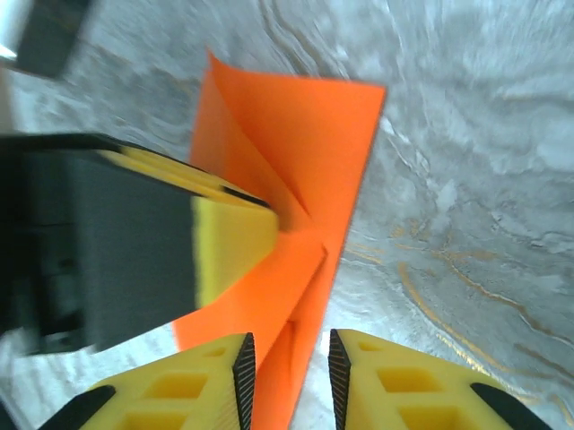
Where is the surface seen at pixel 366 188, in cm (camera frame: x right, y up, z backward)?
(2.8, 1.0, -12.6)

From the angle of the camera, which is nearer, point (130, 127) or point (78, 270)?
point (78, 270)

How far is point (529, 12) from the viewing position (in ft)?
0.318

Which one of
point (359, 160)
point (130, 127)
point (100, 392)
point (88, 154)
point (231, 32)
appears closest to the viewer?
point (100, 392)

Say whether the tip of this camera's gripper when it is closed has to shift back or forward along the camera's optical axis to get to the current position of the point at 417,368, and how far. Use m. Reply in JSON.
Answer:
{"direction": "back", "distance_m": 0.023}

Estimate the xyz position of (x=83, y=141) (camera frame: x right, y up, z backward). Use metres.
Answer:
(-0.075, 0.027, -0.127)

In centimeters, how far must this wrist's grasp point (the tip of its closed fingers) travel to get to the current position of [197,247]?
4.0

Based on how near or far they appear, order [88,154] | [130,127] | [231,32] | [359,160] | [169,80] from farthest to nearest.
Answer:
[130,127], [169,80], [231,32], [359,160], [88,154]

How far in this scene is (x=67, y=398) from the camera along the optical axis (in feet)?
0.878

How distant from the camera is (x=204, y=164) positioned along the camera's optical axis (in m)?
0.173

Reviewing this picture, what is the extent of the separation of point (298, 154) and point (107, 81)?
0.159m

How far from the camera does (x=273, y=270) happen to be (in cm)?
14.8

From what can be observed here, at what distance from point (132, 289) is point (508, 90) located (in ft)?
0.408

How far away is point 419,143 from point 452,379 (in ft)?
0.247

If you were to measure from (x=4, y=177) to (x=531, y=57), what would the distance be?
0.148 m

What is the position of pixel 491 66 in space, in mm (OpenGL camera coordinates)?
(60, 44, -102)

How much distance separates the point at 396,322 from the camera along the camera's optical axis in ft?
0.395

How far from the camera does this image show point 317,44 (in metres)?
0.136

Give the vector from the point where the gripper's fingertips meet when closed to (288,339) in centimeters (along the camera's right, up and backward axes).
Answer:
(-0.1, -1.6, -5.1)

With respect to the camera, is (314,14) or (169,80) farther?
(169,80)

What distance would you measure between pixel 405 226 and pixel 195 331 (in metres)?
0.119

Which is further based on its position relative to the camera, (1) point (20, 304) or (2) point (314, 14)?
(2) point (314, 14)

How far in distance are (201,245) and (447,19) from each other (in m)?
0.104

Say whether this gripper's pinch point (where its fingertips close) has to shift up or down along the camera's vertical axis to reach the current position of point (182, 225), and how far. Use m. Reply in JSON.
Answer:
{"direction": "up", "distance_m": 0.033}

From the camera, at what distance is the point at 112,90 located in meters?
0.221

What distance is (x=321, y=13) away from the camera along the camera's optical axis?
134mm

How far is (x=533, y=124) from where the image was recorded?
0.318 ft
